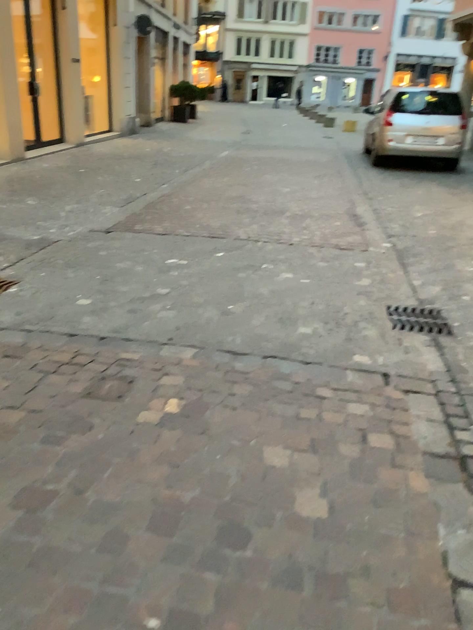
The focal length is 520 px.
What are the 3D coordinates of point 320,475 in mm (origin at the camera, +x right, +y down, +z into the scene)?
(314, 620, 1929)

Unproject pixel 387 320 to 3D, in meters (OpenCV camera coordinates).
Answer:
(0.98, 0.08, 3.38)

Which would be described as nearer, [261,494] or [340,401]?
[261,494]

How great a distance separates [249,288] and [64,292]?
1290 mm

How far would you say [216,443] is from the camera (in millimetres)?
2066

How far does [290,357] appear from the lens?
2.79 metres

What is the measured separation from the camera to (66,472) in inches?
73.3

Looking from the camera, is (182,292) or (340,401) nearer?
(340,401)

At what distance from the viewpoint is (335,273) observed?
13.7 feet

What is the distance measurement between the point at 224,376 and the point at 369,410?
2.31 ft

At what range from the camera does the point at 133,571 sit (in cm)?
150

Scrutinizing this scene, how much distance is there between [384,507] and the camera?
70.9 inches

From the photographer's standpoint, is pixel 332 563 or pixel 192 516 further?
pixel 192 516

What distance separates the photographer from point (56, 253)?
4.48m

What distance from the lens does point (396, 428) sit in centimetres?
225

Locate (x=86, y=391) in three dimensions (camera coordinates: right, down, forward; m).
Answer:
(-0.68, 0.38, 2.38)

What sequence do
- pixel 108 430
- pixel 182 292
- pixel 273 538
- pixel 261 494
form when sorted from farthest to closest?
1. pixel 182 292
2. pixel 108 430
3. pixel 261 494
4. pixel 273 538

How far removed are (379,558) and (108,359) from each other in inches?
63.5

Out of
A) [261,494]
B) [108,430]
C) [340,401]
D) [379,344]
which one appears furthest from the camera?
[379,344]

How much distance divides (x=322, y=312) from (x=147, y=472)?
185 centimetres

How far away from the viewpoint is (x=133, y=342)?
9.40 feet

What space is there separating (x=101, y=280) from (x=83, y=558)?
255cm

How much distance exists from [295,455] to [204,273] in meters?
2.23
